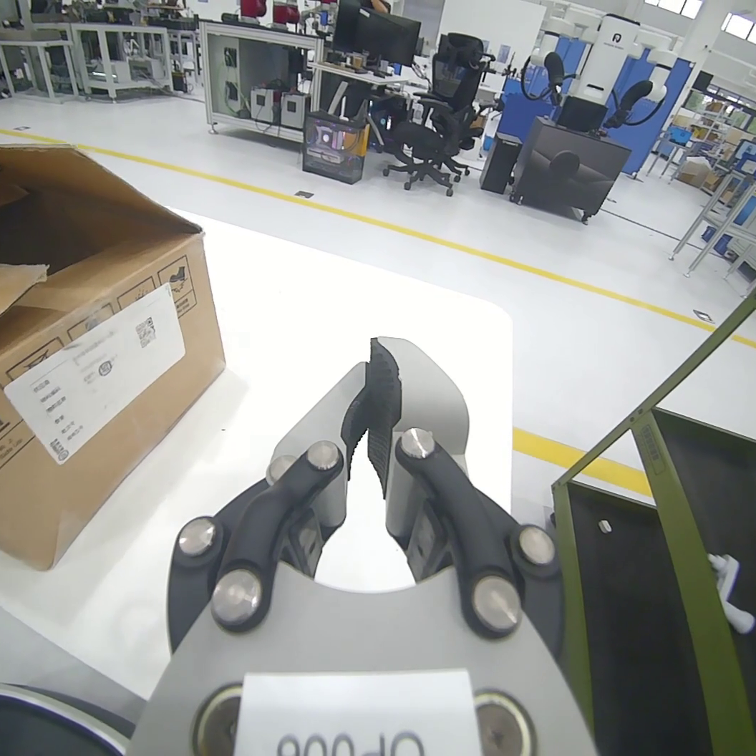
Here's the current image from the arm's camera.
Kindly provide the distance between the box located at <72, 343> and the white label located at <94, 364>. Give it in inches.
About 0.9 inches, straight-line.

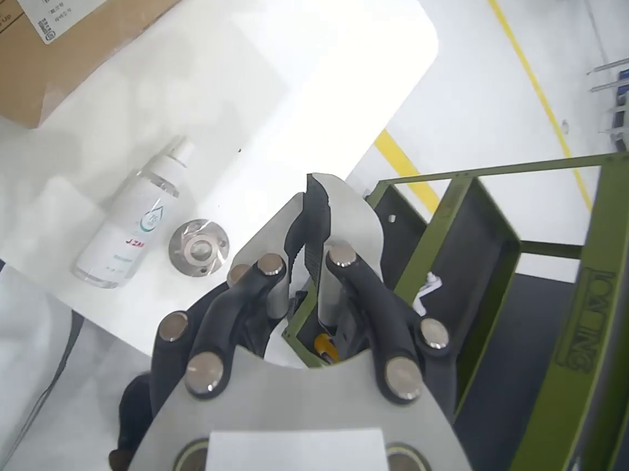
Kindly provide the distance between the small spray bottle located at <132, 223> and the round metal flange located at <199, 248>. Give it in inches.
About 2.5 inches, straight-line.

